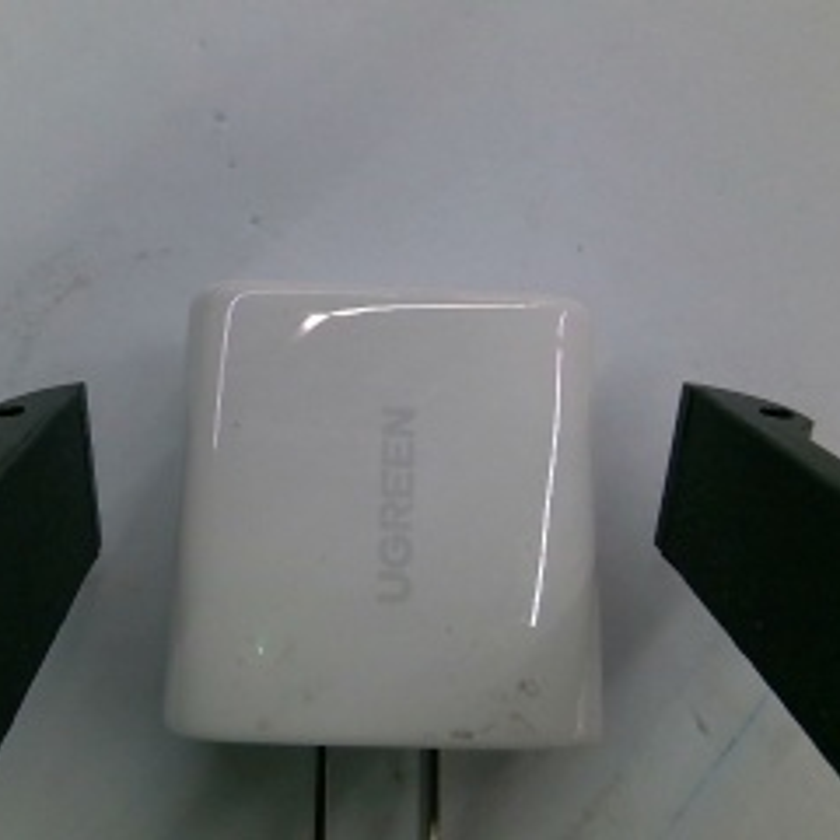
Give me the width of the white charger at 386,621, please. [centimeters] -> The physical width of the white charger at 386,621 comes out to 4.2 cm.
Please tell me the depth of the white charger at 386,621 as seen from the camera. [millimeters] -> The camera sees the white charger at 386,621 at a depth of 76 mm.
